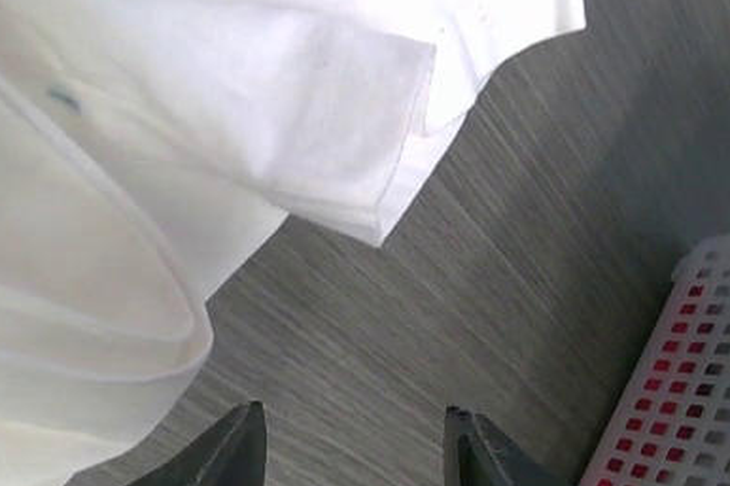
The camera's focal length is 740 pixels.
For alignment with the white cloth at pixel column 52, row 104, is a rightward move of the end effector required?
no
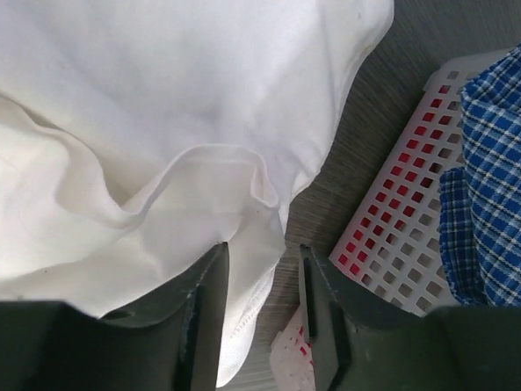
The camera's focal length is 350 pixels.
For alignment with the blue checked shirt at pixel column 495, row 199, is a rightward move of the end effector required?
yes
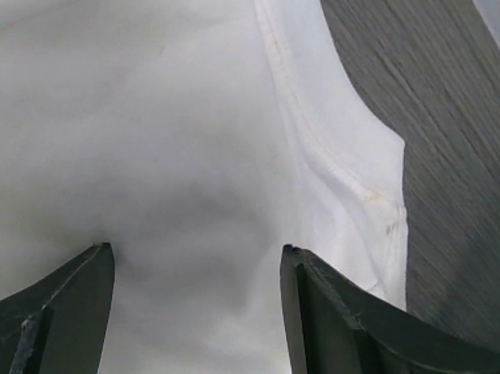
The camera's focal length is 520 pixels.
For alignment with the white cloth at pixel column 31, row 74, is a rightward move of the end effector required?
no
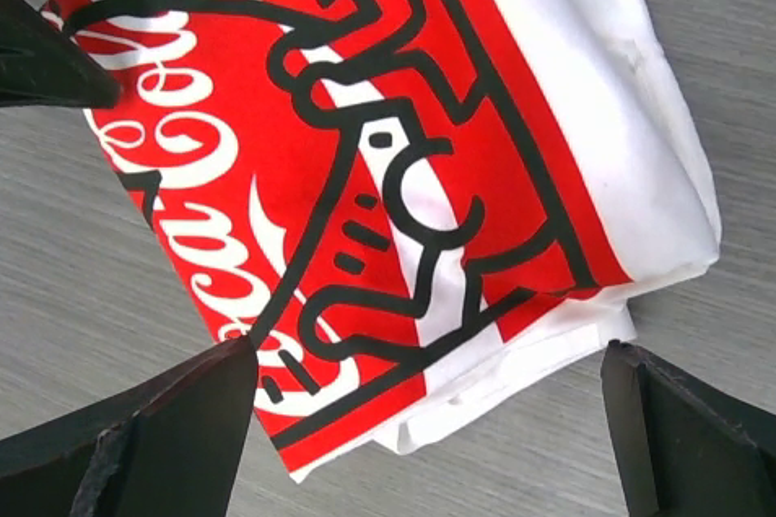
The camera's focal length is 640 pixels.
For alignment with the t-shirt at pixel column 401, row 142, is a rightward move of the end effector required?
no
